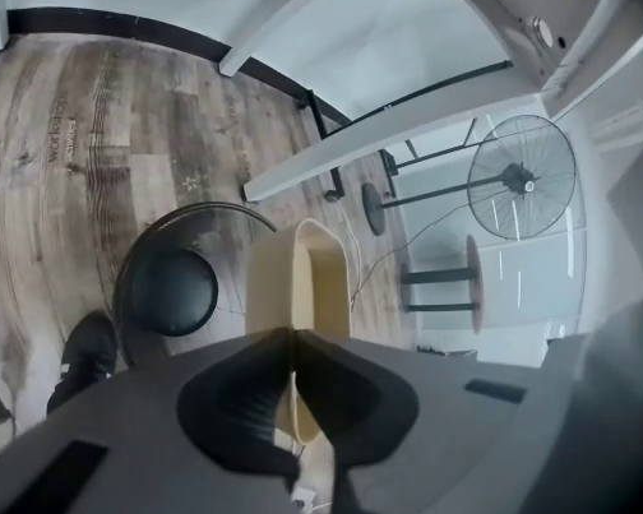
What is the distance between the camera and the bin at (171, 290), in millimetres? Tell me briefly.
In camera coordinates, the bin at (171, 290) has a depth of 332 millimetres.
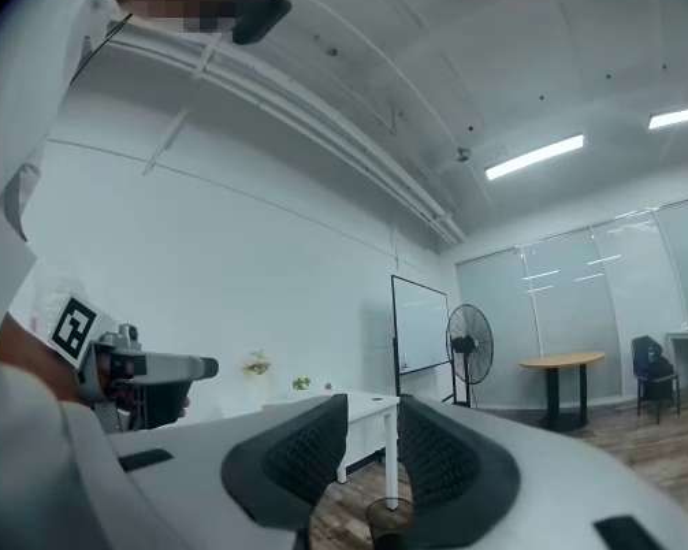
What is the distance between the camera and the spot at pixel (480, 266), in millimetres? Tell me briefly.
In camera coordinates, the spot at pixel (480, 266) has a depth of 2987 millimetres.
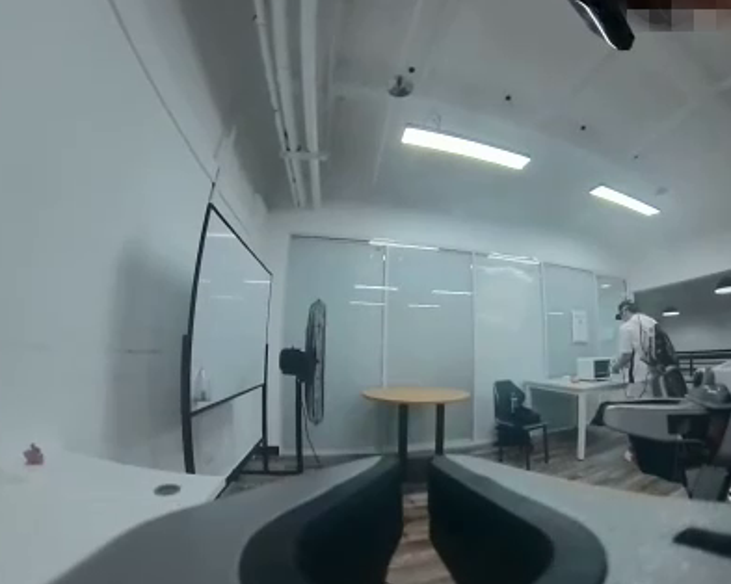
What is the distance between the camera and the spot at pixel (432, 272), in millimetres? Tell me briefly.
In camera coordinates, the spot at pixel (432, 272) has a depth of 3367 millimetres.
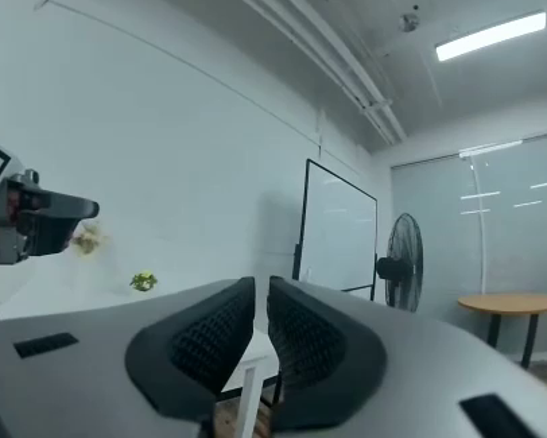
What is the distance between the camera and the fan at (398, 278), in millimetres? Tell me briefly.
In camera coordinates, the fan at (398, 278) has a depth of 1371 millimetres.
